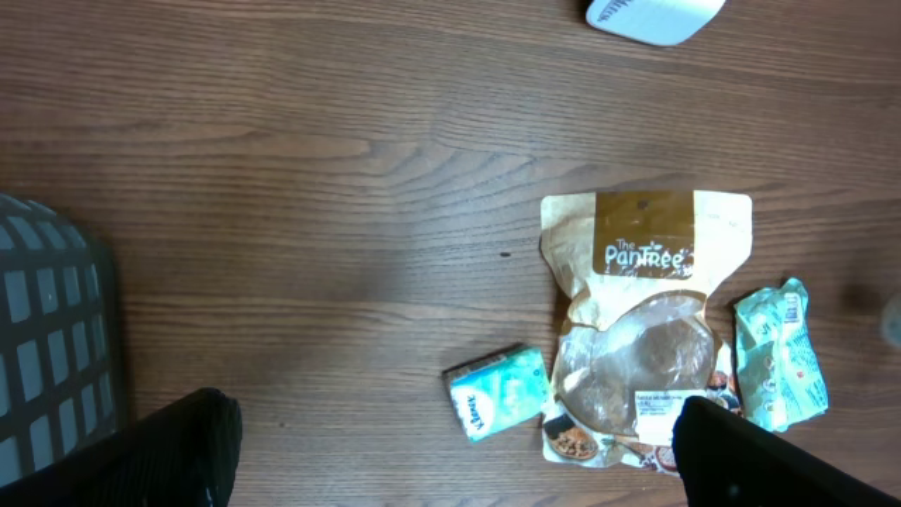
### The teal packet at <780, 378> — how far ahead of the fingertips along the approach axis?
23.4 centimeters

### Estimate how far the teal packet at <780, 378> sits to the left or right of the gripper tips.
28.2 centimeters right

### How far forward must the end effector still travel before its fingertips draw even with the grey basket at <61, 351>?
11.8 centimeters

### How far does the grey basket sit to either side of the jaws?
20.4 centimeters left

